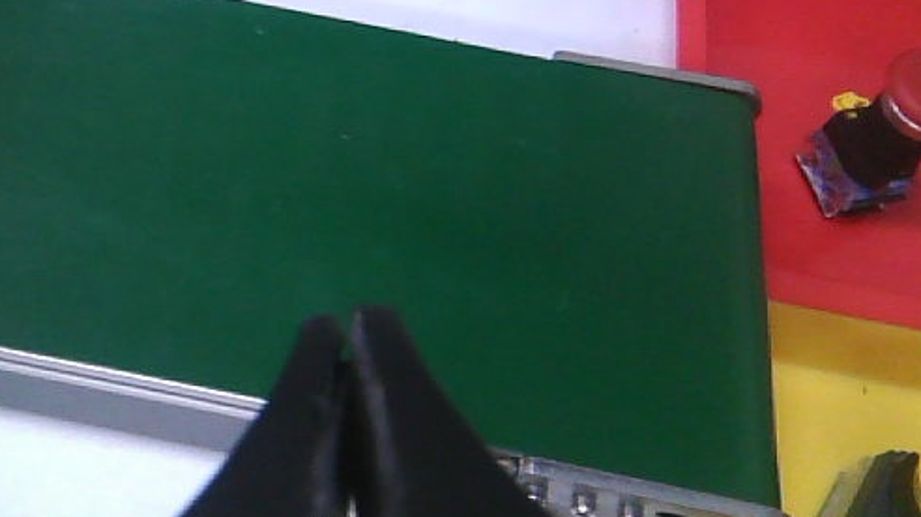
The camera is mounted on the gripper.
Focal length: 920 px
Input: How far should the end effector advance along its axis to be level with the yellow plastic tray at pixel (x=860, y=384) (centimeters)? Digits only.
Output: 20.6
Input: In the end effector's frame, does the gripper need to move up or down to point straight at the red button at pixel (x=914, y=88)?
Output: down
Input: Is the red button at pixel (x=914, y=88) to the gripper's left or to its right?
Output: right
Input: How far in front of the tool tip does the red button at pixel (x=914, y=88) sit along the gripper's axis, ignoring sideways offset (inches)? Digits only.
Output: 9.1
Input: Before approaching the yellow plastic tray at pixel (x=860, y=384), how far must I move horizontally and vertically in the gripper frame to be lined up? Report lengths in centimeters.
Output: 19.6 right, then 14.6 down
